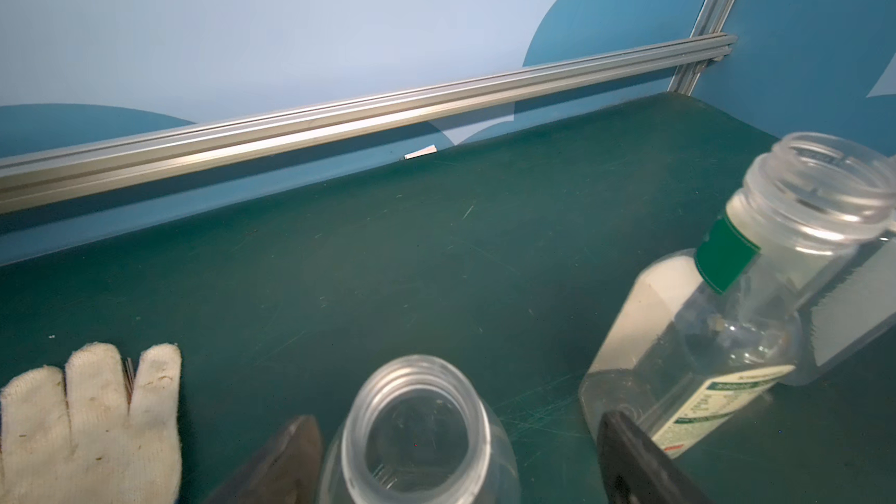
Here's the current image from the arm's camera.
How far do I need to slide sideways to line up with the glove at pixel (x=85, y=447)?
Looks like 22.1 centimetres left.
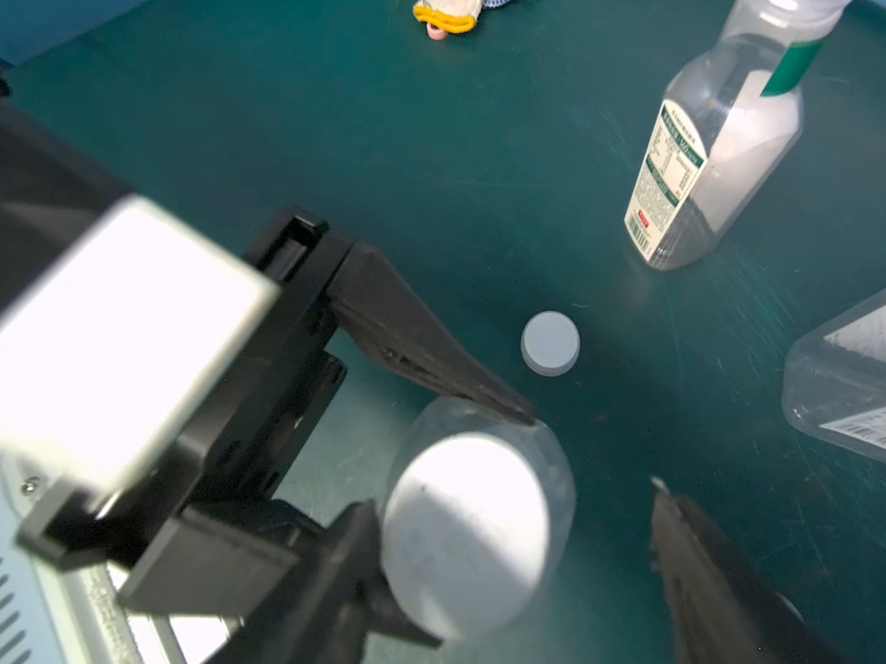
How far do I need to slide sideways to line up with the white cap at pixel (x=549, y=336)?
Looks like 2.6 centimetres right.
